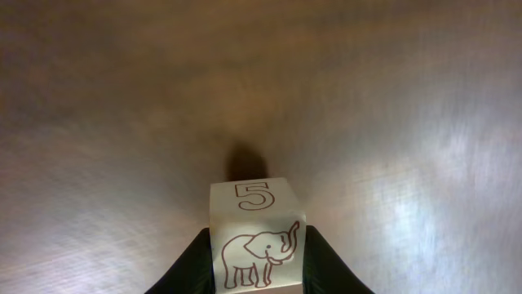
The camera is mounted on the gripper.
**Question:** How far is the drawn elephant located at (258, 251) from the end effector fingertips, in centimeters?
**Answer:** 0.7

